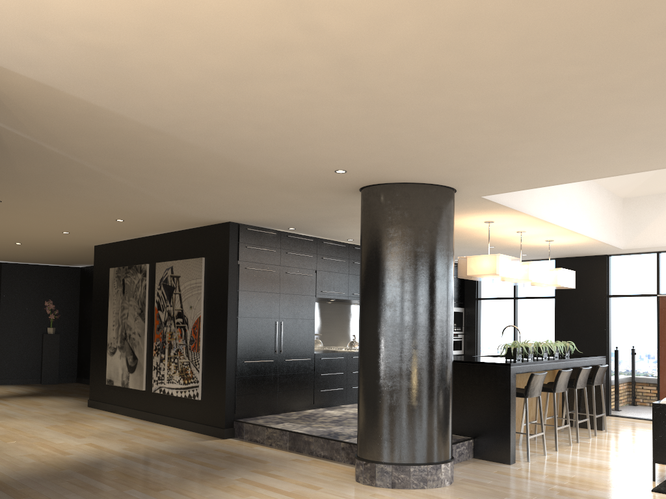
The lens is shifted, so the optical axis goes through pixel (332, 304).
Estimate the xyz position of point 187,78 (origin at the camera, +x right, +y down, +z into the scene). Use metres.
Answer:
(-0.78, -1.21, 3.07)

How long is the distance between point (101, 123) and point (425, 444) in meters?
3.64

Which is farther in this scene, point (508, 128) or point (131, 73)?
point (508, 128)

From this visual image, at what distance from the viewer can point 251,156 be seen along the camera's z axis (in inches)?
175

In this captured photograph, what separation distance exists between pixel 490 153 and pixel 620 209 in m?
5.83

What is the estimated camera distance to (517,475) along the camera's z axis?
5.61m

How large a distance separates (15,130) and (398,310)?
327 cm

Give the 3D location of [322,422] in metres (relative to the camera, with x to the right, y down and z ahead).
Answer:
(-0.13, 1.48, 7.24)

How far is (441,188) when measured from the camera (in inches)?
207

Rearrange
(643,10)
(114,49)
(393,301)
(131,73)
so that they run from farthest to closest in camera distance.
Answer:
(393,301) → (131,73) → (114,49) → (643,10)

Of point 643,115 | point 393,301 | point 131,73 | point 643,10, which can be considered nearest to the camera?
point 643,10

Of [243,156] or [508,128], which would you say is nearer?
[508,128]

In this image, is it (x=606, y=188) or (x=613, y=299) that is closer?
(x=606, y=188)

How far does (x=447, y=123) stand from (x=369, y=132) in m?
0.52

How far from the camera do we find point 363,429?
5.24 meters

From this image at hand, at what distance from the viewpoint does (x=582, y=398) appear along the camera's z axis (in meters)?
8.45

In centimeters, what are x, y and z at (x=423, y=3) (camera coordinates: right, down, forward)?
(37, -122, 232)

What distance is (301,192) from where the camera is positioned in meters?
5.64

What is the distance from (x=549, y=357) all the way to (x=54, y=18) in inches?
267

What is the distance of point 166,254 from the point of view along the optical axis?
8231 mm

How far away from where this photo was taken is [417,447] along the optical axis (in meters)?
5.10

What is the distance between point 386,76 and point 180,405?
19.6 feet

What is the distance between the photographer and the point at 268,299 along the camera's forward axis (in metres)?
7.69
